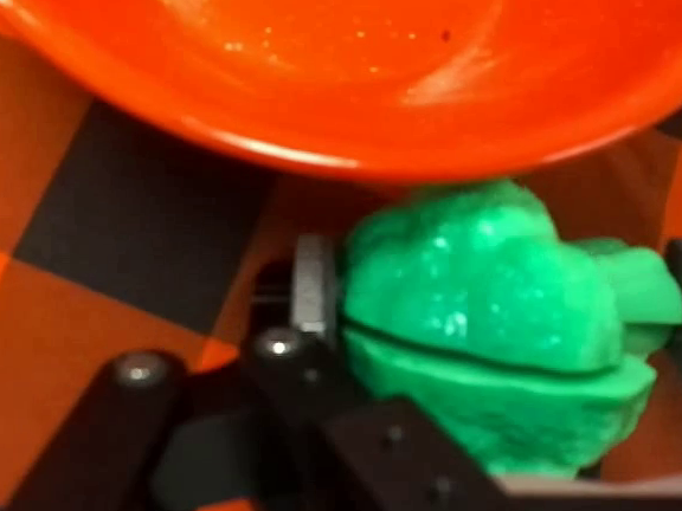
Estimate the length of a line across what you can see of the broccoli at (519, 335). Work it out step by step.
Physical span ~ 5.4 cm
Endpoints: (345, 249), (647, 399)
Span in pixels = sqrt((647 - 345)**2 + (399 - 249)**2) = 337 px
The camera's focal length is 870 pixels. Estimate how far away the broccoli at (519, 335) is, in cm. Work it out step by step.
Depth = focal length * physical span / span in pixels = 870 * 5.4 / 337 = 13.9 cm
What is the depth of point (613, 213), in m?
0.189
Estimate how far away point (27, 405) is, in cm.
15.9
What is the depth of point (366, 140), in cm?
12.9
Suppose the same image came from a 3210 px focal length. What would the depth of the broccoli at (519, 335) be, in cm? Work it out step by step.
Depth = focal length * physical span / span in pixels = 3210 * 5.4 / 337 = 51.4 cm
